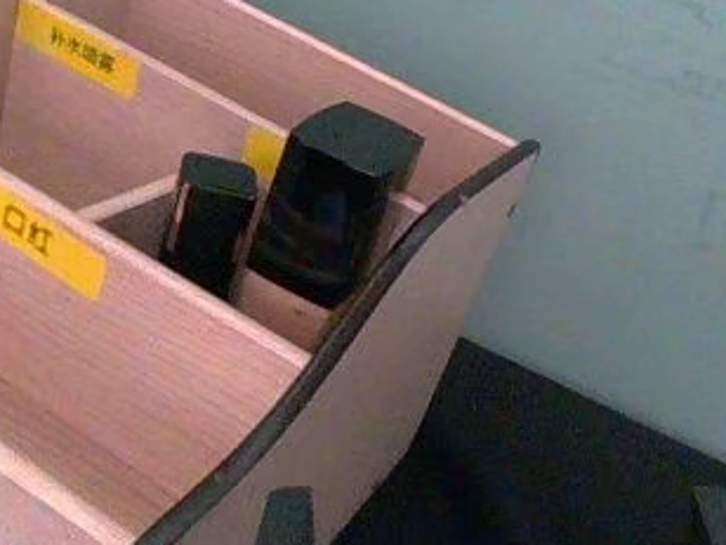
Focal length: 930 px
The estimated depth of point (x=642, y=307) from the camera is 41.7 centimeters.
Point (x=599, y=402) lies at roughly 44.7 centimeters from the camera.
The range from the camera to point (x=430, y=298) is 26.4 centimeters.
Checking point (x=602, y=135) against point (x=185, y=93), the farther from the camera turns out to be point (x=602, y=135).
